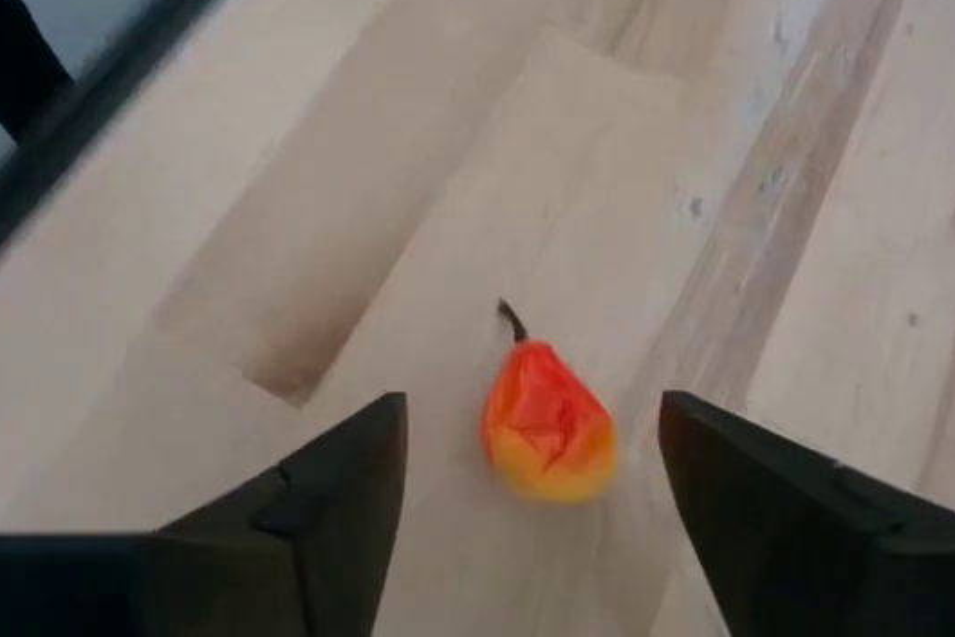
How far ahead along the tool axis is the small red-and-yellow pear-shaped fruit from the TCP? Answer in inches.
Approximately 0.4 inches.

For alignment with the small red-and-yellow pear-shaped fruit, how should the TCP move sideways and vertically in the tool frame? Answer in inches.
Move the gripper 0.2 inches right and 0.3 inches down.

